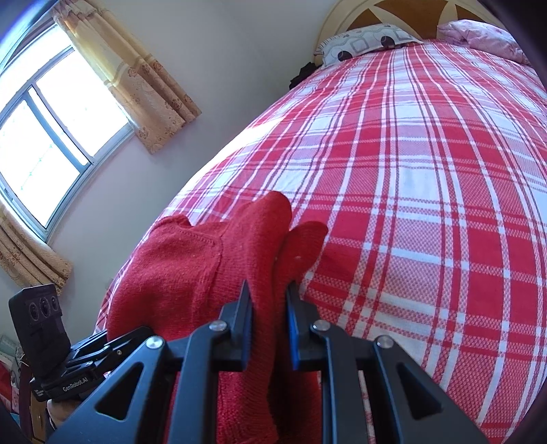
What is the distance between the camera and the spot at pixel [129, 322]? Use centimetres. Roughly is fine. Spell it out. Answer: Fifteen centimetres
Check if the spot at pixel [179, 138] is closer to camera than the spot at pixel [248, 87]. (yes/no) Answer: Yes
Measure how much further back the spot at pixel [219, 156] is relative to the spot at pixel [312, 165]. Use centimetres. Roughly is fine. Spell it out. Answer: Twenty-four centimetres
Checking: how far is the spot at pixel [179, 138] from the spot at pixel [129, 322]? Use centimetres. Roughly is fine. Spell it out. Answer: One hundred twenty-three centimetres
